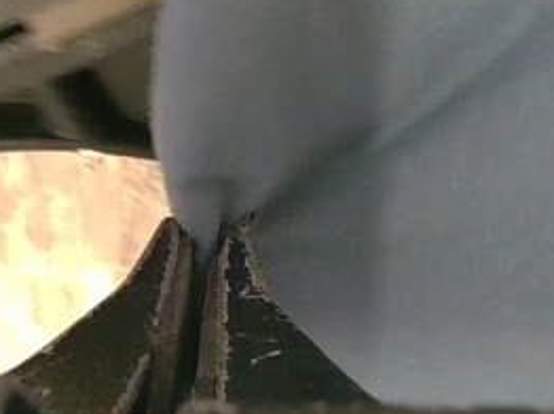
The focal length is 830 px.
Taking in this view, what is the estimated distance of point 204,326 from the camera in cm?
9.8

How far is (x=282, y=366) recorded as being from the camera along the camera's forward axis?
86 millimetres

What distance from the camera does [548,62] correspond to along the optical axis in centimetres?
18.5

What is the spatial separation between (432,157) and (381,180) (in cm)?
1.3

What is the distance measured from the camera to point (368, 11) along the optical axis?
0.174m

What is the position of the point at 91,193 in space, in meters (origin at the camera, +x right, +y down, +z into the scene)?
(-0.052, -0.004, 0.231)

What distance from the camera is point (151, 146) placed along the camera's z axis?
0.582 feet

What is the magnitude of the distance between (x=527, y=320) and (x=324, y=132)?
6.9cm

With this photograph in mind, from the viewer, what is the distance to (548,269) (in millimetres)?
198

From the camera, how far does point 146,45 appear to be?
16.3 centimetres

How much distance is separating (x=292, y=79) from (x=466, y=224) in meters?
0.057

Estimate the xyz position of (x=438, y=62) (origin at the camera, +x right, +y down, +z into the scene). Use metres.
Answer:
(0.036, -0.032, 0.183)

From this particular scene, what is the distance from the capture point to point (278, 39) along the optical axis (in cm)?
16.5

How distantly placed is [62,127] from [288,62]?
4.9 cm

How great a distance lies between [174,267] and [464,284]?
0.332 ft

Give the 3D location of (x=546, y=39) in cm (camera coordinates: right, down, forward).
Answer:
(6.0, -3.7, 18.3)

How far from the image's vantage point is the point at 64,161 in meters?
0.230
